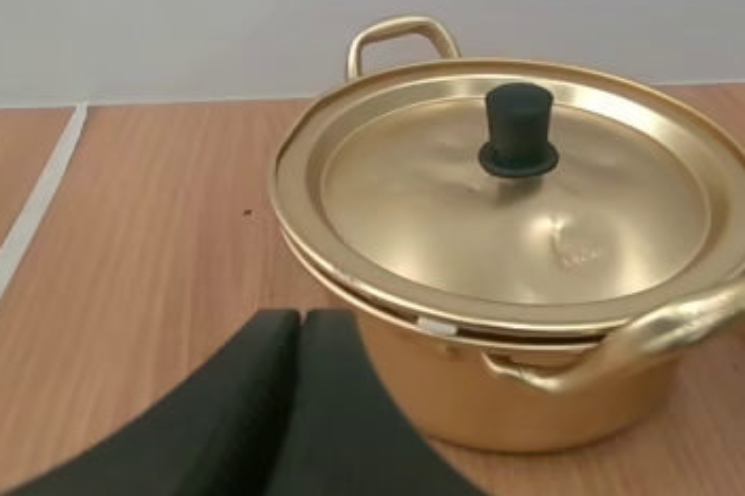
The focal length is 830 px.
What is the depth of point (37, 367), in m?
0.31
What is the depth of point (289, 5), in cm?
47.0
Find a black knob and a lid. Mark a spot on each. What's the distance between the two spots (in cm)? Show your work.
Black knob: pixel (516, 151), depth ≈ 27.9 cm
Lid: pixel (489, 196), depth ≈ 27.3 cm
Difference in the image plane ≈ 1.8 cm
Depth difference = 27.9 − 27.3 = 0.6 cm
Total distance = √(difference in the image plane² + depth difference²) = √(1.8² + 0.6²) = 1.9 cm
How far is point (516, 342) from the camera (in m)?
0.22
